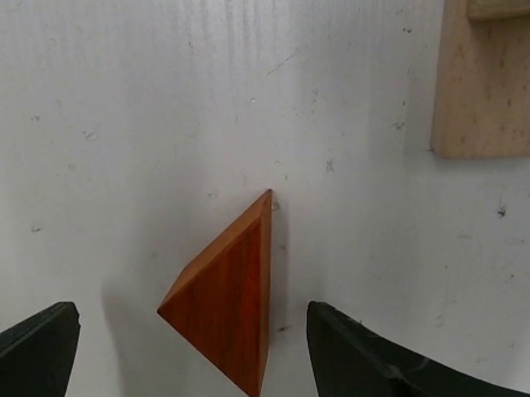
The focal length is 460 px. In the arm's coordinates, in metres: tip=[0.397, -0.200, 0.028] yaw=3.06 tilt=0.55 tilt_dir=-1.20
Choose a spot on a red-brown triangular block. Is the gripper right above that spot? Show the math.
Red-brown triangular block: at (215, 303)
Going straight down, the gripper lands at: (198, 298)
Offset right in the image ≈ 0.014 m
Offset up in the image ≈ 0.015 m
Image right, in the arm's axes = (cos(yaw), sin(yaw)) = (cos(3.06), sin(3.06)) = (-0.997, 0.082)
Image up, in the arm's axes = (-sin(yaw), cos(yaw)) = (-0.082, -0.997)
Move = offset right × image right + offset up × image up = 0.014 × (-0.997, 0.082) + 0.015 × (-0.082, -0.997) = (-0.015, -0.014) m
New position = tip + move = (0.397, -0.200) + (-0.015, -0.014) = (0.382, -0.214) m
Length of the move = √((-0.015)² + (-0.014)²) = 0.021 m
Lined up (within 0.02 m)? 0.021 ≥ 0.02, so no
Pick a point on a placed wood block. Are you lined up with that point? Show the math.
Placed wood block: at (507, 89)
Going straight down, the gripper lands at: (198, 298)
Offset right in the image ≈ 0.078 m
Offset up in the image ≈ 0.069 m
Image right, in the arm's axes = (cos(yaw), sin(yaw)) = (cos(3.06), sin(3.06)) = (-0.997, 0.082)
Image up, in the arm's axes = (-sin(yaw), cos(yaw)) = (-0.082, -0.997)
Move = offset right × image right + offset up × image up = 0.078 × (-0.997, 0.082) + 0.069 × (-0.082, -0.997) = (-0.083, -0.062) m
New position = tip + move = (0.397, -0.200) + (-0.083, -0.062) = (0.314, -0.262) m
Length of the move = √((-0.083)² + (-0.062)²) = 0.104 m
Lined up (within 0.02 m)? 0.104 ≥ 0.02, so no
